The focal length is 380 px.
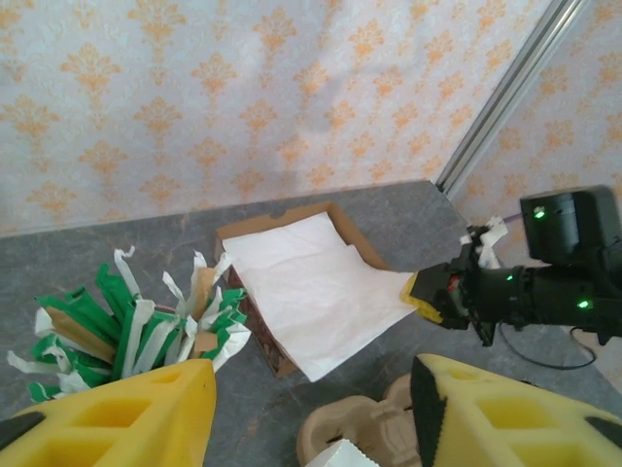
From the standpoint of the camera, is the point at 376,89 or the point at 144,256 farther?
the point at 376,89

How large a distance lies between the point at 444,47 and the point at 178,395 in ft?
2.23

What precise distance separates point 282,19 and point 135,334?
0.41 metres

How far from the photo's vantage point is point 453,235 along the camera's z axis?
757 millimetres

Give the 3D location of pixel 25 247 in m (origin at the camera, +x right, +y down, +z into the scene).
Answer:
(-0.374, 0.018, 0.505)

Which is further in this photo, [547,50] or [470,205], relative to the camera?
[470,205]

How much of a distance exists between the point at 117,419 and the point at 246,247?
0.49 m

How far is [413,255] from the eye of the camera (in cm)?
69.0

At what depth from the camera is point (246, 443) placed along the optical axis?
16.46 inches

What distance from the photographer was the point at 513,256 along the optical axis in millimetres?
792

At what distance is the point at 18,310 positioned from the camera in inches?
17.67

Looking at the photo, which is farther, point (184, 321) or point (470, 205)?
point (470, 205)

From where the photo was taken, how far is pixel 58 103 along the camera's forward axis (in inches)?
17.38

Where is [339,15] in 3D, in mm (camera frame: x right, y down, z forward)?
(44, -290, 502)

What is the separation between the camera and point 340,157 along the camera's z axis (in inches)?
27.94

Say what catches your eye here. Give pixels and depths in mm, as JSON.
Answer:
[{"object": "napkin", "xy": [311, 293], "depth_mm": 532}]

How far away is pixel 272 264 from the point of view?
558mm

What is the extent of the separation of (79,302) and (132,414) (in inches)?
9.79
